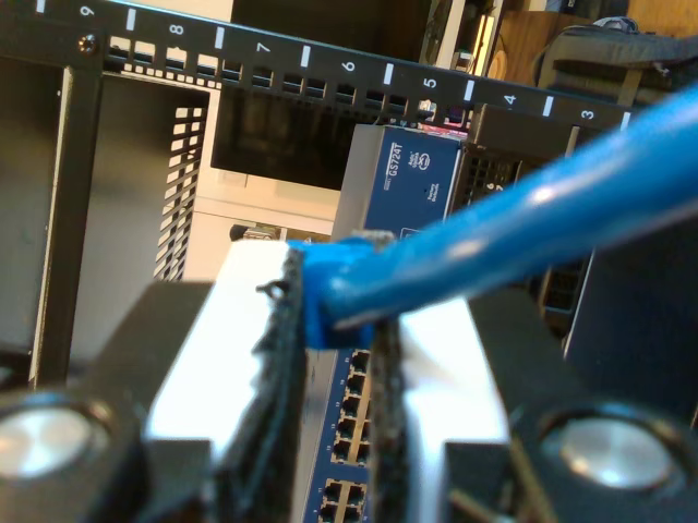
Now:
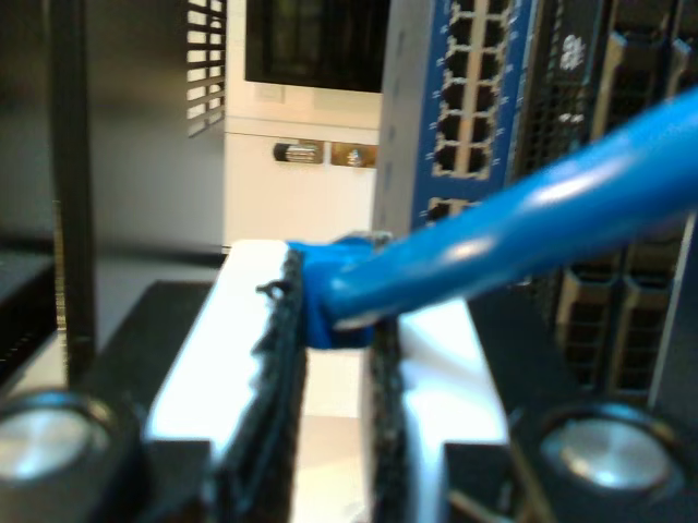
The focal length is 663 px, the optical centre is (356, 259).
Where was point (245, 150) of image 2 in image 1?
[210, 229]
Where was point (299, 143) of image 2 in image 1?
[257, 226]
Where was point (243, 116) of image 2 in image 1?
[210, 197]
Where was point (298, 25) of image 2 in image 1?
[267, 120]
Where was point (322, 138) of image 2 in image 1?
[278, 224]
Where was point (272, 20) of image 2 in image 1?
[242, 112]
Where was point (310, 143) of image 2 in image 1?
[267, 227]
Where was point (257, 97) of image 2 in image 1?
[224, 180]
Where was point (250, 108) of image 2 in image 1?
[216, 190]
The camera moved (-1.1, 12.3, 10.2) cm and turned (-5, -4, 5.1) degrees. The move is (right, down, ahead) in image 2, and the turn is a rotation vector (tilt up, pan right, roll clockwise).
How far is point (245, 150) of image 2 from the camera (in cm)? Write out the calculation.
Match in image 1: (210, 229)
Lens distortion: small
With the camera's turn undone = (210, 229) rotated by (5, 4, -5.1) degrees = (252, 182)
Shift in y = 182 - 150 = 32 px
Pixels from centre = 182 - 259 = -77 px
Depth = (focal length * move down - pixels from centre * move ahead) / shift = (663 * 12.3 - (-77) * 10.2) / 32 = (8154.9 - (-785.4)) / 32 = 8940.3 / 32 = 279.4 cm
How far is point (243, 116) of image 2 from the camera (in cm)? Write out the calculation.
Match in image 1: (210, 197)
Lens distortion: small
With the camera's turn undone = (210, 197) rotated by (5, 4, -5.1) degrees = (249, 150)
Shift in y = 150 - 116 = 34 px
Pixels from centre = 150 - 259 = -109 px
Depth = (focal length * move down - pixels from centre * move ahead) / shift = (663 * 12.3 - (-109) * 10.2) / 34 = (8154.9 - (-1111.8)) / 34 = 9266.7 / 34 = 272.6 cm
